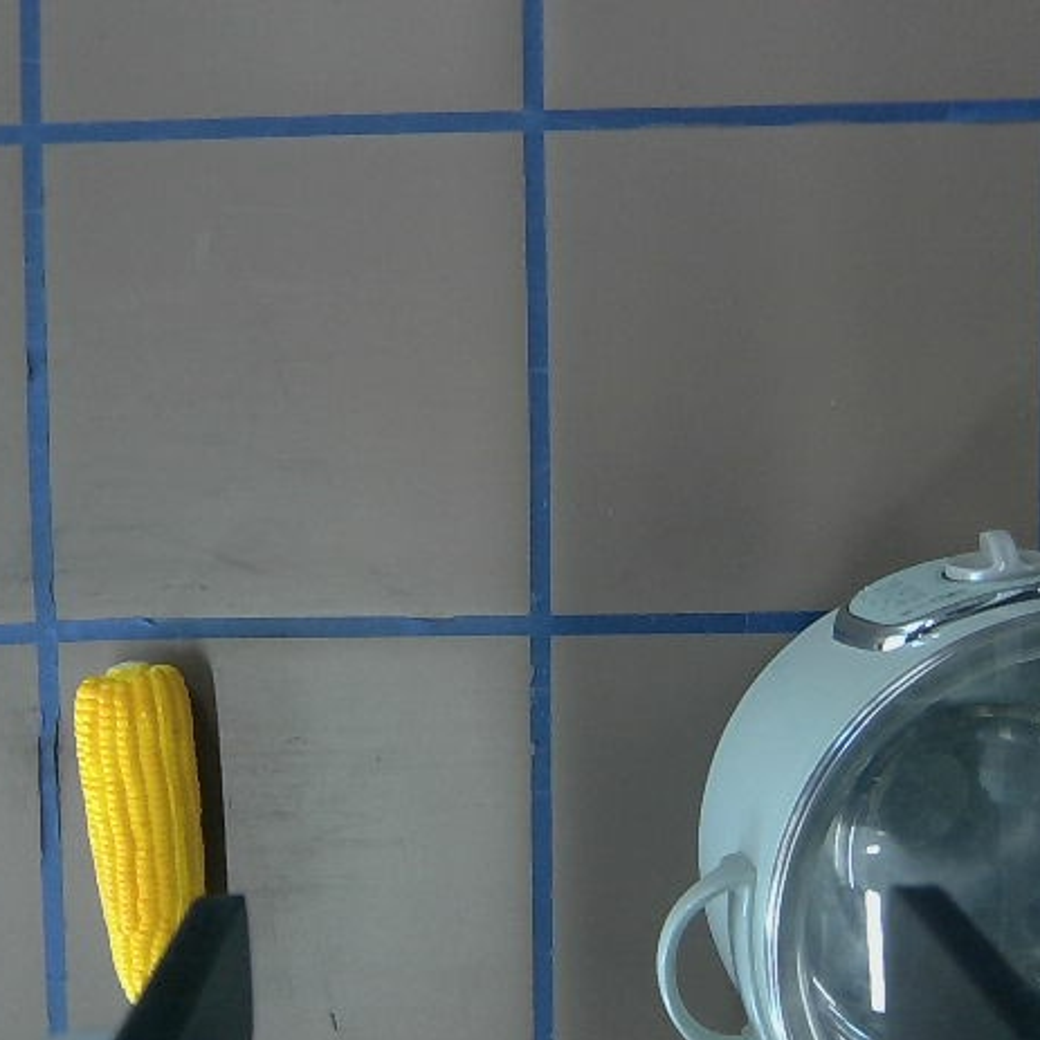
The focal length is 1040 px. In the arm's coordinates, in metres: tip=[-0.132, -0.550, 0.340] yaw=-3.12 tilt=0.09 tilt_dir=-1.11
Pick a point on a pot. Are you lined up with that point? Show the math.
Pot: at (973, 731)
Where the gripper would land: (530, 642)
Error right in the image ≈ 0.191 m
Error up in the image ≈ -0.035 m
Image right, in the arm's axes = (cos(yaw), sin(yaw)) = (cos(-3.12), sin(-3.12)) = (-1.000, -0.022)
Image up, in the arm's axes = (-sin(yaw), cos(yaw)) = (0.022, -1.000)
Move = error right * image right + error up * image up = 0.191 * (-1.000, -0.022) + (-0.035) * (0.022, -1.000) = (-0.192, 0.031) m
New position = tip + move = (-0.132, -0.550) + (-0.192, 0.031) = (-0.324, -0.519) m
Length of the move = sqrt((-0.192)^2 + 0.031^2) = 0.194 m
Lined up (within 0.02 m)? 0.194 >= 0.02, so no
